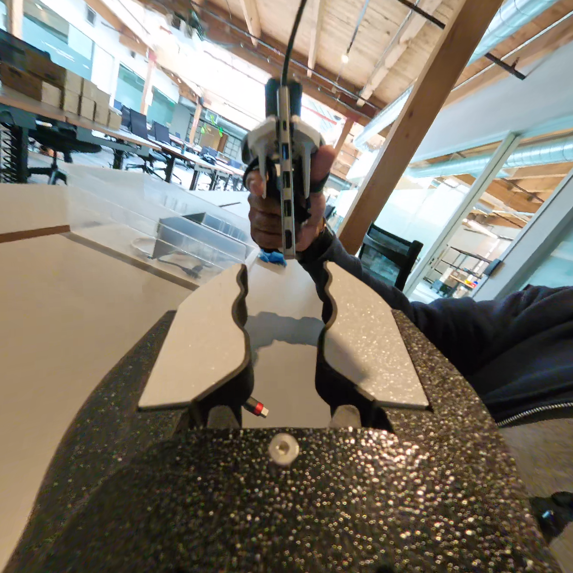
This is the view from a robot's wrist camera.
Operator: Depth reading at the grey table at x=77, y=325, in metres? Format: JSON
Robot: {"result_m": 0.242}
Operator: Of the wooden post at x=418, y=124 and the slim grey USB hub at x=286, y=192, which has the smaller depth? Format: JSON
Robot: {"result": "slim grey USB hub"}
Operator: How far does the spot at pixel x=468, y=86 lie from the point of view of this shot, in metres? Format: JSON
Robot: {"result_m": 3.283}
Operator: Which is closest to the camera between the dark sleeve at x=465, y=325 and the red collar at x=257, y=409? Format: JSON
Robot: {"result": "red collar"}
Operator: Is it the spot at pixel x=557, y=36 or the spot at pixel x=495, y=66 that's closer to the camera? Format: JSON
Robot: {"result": "spot at pixel x=557, y=36"}
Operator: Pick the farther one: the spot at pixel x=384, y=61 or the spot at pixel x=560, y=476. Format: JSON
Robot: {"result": "spot at pixel x=384, y=61"}
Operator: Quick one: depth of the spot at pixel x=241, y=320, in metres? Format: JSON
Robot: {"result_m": 0.103}
